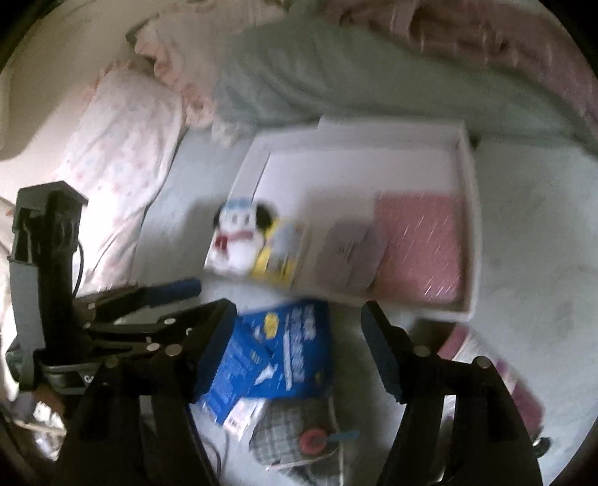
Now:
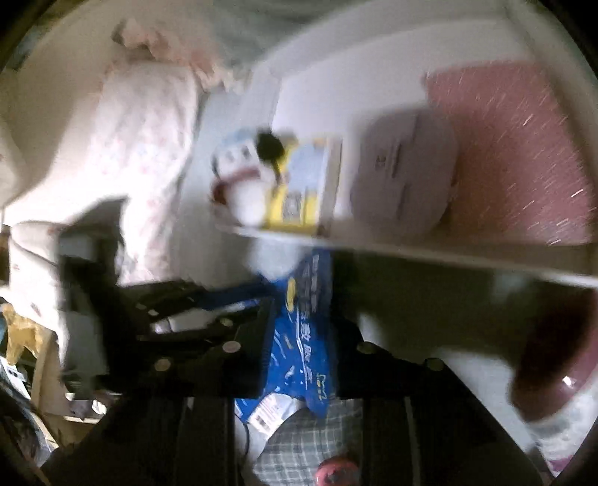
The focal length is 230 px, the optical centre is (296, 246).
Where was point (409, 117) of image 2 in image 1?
[361, 228]
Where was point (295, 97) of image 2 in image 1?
[279, 177]
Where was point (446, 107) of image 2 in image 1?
[385, 223]
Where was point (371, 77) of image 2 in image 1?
[341, 183]
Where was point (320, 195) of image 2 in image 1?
[296, 262]
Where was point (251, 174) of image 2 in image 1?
[248, 235]
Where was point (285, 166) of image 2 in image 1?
[271, 235]
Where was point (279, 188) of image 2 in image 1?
[265, 250]
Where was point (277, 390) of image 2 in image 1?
[250, 394]
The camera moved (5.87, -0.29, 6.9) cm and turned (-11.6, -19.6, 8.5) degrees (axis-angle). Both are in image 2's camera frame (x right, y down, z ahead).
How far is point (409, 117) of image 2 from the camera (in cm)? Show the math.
Same point in image 1: (361, 228)
Lens distortion: too large to triangulate
Depth by eye ≈ 9.0 cm
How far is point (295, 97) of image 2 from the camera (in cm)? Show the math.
Same point in image 1: (279, 177)
Lens distortion: too large to triangulate
Depth by eye ≈ 19.9 cm
